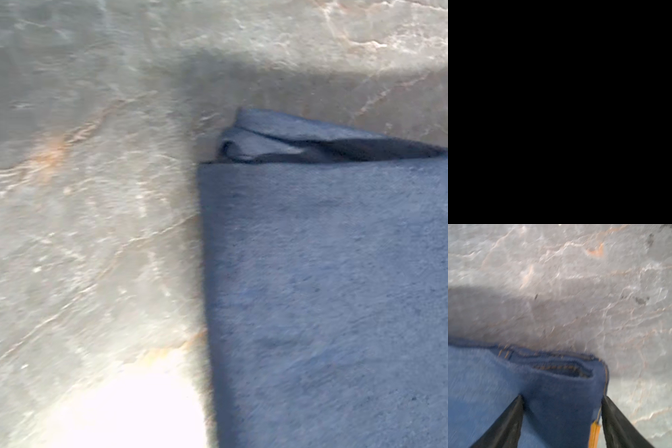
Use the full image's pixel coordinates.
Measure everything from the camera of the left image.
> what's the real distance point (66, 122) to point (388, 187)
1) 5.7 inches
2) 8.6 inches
1)
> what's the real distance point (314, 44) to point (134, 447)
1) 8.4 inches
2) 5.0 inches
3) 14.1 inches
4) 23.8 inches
1)
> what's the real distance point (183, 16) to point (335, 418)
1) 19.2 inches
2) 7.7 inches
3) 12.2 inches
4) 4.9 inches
2)
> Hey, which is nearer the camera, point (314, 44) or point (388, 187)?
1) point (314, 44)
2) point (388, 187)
2)
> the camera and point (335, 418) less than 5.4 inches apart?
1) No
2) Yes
1)
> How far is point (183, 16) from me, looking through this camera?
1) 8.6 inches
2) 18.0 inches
1)
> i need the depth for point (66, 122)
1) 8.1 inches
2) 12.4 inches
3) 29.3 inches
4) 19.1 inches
1)
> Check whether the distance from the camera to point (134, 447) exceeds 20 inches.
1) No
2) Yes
1)
